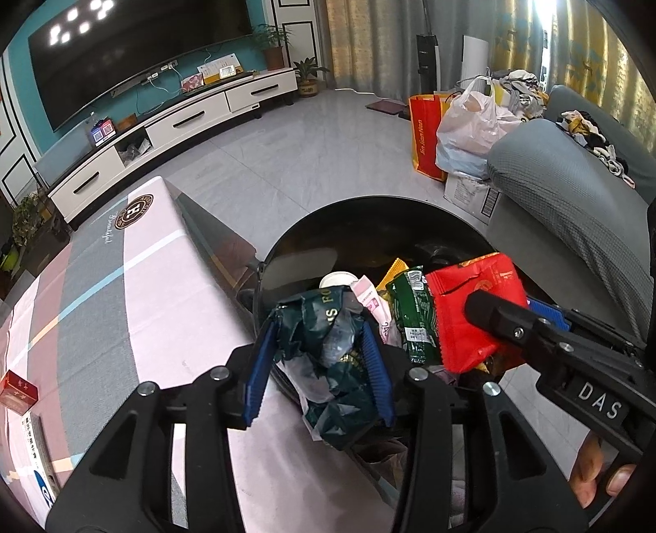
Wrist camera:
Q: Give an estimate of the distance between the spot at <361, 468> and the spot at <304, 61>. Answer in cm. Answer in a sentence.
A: Between the spot at <361, 468> and the spot at <304, 61>, the distance is 255.7 cm.
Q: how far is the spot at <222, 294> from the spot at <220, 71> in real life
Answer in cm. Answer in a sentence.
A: distance from the spot at <220, 71> to the spot at <222, 294> is roughly 196.8 cm
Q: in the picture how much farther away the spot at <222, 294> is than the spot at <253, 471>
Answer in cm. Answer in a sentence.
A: Subtracting the depth of the spot at <253, 471> from that of the spot at <222, 294> gives 9.6 cm.
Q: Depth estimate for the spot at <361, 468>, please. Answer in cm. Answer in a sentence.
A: The range from the camera to the spot at <361, 468> is 12.2 cm.
